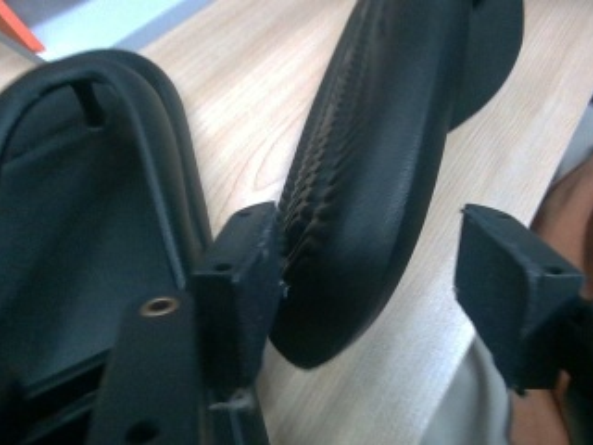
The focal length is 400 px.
Seen from the camera, which is farther off, pixel (477,245) or pixel (510,82)?
Pixel (510,82), it's more distant.
Which has more distance from the camera: pixel (290,323) or pixel (32,321)?
That's pixel (32,321).
How far does pixel (284,117) lie from the point of view of this shot? (Unit: cm)
The depth is 23.9 centimeters.
In three-dimensional space, how far apart are pixel (380,295) and pixel (32,321)? (Unit: cm)
Around 14.2 centimeters, point to point.
